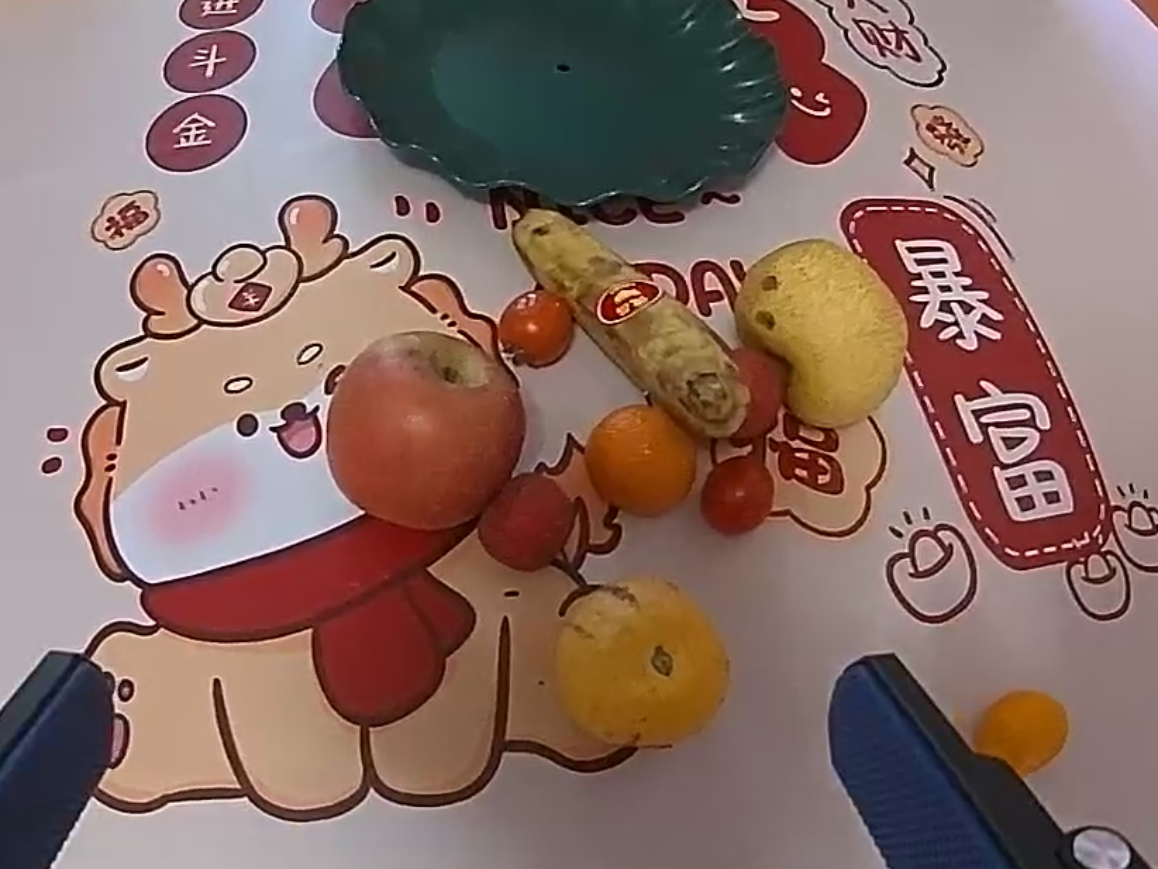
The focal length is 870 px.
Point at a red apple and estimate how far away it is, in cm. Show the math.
Location: (426, 426)
Edge pixels: (380, 519), (469, 340)
Size in pixels = sqrt((469 - 380)^2 + (519 - 340)^2) = 200 px
True size: about 6.8 cm
Distance = focal length * true size / size in pixels = 870 * 6.8 / 200 = 29.6 cm
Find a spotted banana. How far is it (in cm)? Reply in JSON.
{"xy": [637, 327], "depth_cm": 31.2}
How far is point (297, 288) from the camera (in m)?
0.370
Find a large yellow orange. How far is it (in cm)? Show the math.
Location: (640, 662)
Edge pixels: (554, 662), (729, 662)
Size in pixels = 729 - 554 = 175 px
True size: about 5.2 cm
Distance = focal length * true size / size in pixels = 870 * 5.2 / 175 = 25.9 cm
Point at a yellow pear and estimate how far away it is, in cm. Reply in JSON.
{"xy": [827, 331], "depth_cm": 29.1}
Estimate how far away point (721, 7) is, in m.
0.459
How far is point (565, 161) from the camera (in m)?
0.406
